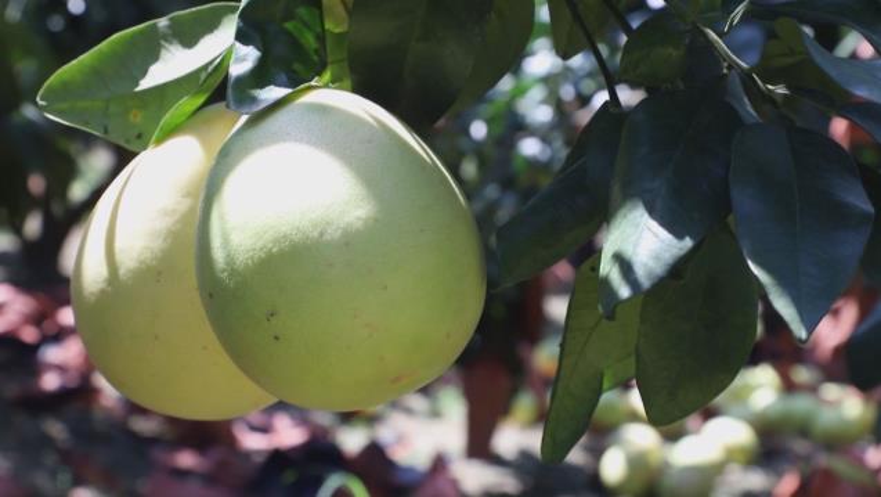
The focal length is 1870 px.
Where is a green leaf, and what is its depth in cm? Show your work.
Pixel: (664, 187)
Edge pixels: (611, 314), (711, 87)
Size in the image = √((711 - 611)² + (314 - 87)²) = 248 px
Physical size ≈ 11.3 cm
Distance from the camera = focal length × physical size / size in the image = 1870 × 11.3 / 248 = 85.2 cm
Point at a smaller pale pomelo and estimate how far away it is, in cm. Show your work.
Pixel: (156, 283)
Edge pixels: (151, 150), (165, 413)
Size in the image = √((165 - 151)² + (413 - 150)²) = 263 px
Physical size ≈ 13.9 cm
Distance from the camera = focal length × physical size / size in the image = 1870 × 13.9 / 263 = 98.8 cm
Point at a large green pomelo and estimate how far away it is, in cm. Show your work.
Pixel: (338, 255)
Edge pixels: (280, 103), (387, 399)
Size in the image = √((387 - 280)² + (399 - 103)²) = 315 px
Physical size ≈ 14.9 cm
Distance from the camera = focal length × physical size / size in the image = 1870 × 14.9 / 315 = 88.5 cm
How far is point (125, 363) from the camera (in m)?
0.987
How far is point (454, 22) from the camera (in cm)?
99.2
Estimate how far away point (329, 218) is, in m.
0.867
